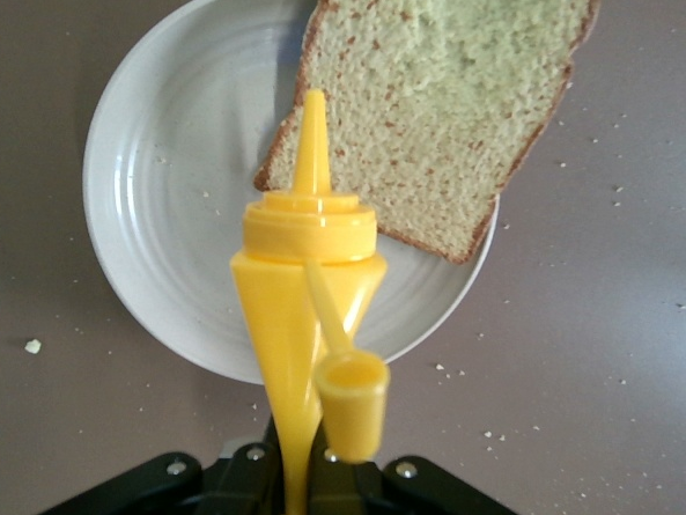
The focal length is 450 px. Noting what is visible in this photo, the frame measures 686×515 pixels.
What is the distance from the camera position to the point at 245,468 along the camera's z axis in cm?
11.1

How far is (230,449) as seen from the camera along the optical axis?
11.22 inches

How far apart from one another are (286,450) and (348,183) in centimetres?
12.6

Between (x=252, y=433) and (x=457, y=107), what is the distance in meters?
0.229

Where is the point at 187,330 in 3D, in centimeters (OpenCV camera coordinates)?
(-8.2, 3.8, 23.4)

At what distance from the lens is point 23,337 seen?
0.781ft

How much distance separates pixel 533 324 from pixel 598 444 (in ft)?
0.444

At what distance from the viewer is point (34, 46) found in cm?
19.3

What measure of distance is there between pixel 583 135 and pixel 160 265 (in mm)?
244

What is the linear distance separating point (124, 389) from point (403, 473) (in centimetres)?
21.1

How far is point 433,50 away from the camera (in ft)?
0.598

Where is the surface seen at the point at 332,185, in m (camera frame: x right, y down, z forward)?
(-0.005, -0.035, 0.217)

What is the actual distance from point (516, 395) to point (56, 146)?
316 mm

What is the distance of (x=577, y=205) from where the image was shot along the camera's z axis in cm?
27.0

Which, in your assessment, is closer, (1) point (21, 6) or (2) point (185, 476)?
(2) point (185, 476)

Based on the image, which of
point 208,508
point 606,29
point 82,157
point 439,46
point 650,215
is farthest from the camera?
point 650,215

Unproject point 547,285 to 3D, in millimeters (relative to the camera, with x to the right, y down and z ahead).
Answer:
(131, 18, 287)

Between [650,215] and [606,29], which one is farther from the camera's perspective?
[650,215]

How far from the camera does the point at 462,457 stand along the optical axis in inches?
12.85

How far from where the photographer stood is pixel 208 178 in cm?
22.2

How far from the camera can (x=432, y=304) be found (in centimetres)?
25.4

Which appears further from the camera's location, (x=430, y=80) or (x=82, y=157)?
(x=82, y=157)

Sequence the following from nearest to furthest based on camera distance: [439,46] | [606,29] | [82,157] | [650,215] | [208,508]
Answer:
[208,508]
[439,46]
[82,157]
[606,29]
[650,215]
